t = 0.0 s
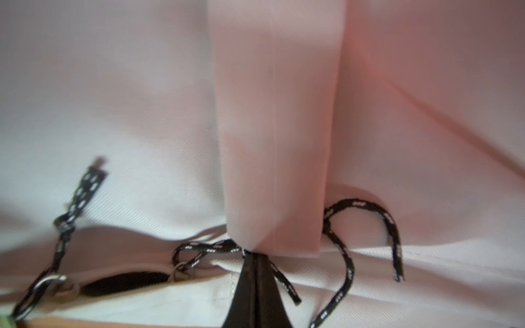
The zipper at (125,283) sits 9.6 centimetres from the camera.
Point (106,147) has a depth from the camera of 7.7 centimetres.
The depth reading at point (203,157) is 8.1 centimetres.
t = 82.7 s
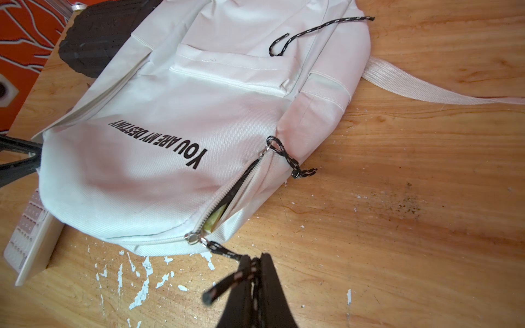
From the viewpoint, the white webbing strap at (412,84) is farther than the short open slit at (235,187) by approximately 9.3 centimetres.
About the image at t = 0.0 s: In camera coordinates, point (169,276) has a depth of 9.9 centimetres.
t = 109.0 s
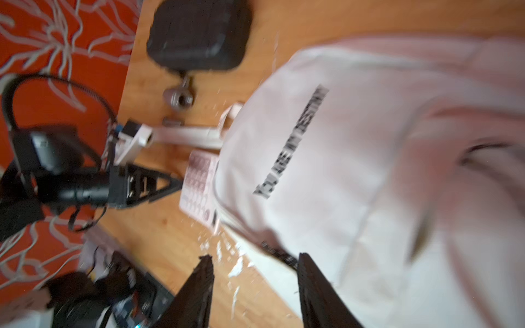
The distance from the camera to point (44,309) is 30.1 centimetres.
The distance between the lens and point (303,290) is 8.4 centimetres.
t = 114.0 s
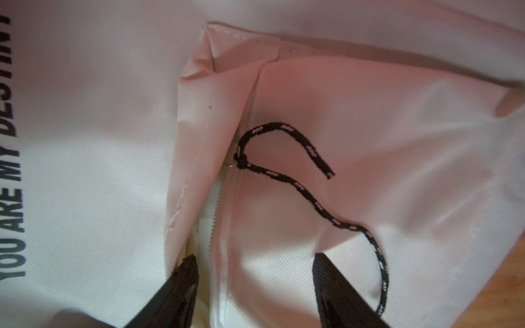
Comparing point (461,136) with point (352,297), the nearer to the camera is point (352,297).
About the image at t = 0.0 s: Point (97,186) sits 8.4 centimetres from the camera.
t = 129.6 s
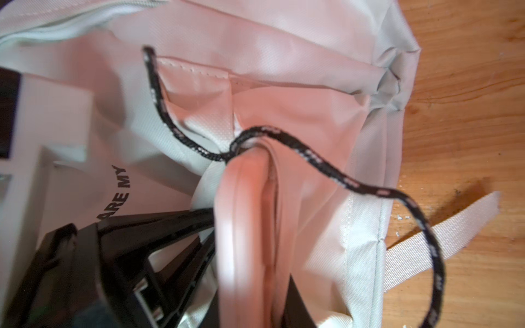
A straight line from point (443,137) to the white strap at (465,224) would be 7.3 centimetres long.
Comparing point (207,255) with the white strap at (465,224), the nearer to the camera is point (207,255).
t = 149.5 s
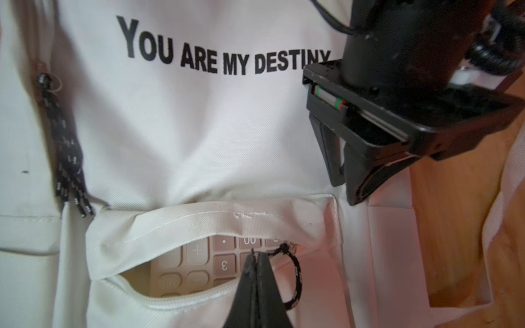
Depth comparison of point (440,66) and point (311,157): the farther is point (311,157).
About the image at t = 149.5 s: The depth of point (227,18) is 16.4 centimetres.
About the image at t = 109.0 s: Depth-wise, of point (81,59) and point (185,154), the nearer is point (185,154).
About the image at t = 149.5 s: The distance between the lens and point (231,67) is 16.5 centimetres.
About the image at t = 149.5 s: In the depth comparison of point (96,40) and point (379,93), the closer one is point (379,93).
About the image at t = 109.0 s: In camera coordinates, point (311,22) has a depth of 30.5 centimetres.
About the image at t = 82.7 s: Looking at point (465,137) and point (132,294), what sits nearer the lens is point (465,137).
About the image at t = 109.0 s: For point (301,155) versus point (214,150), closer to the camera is point (301,155).
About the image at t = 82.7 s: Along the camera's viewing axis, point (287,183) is 23.7 centimetres out.
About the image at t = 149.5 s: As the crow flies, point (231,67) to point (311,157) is 10.6 centimetres.
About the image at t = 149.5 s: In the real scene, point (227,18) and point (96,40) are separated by 10.2 centimetres, point to point.
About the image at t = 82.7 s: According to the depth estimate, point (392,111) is 22.8 centimetres from the camera.
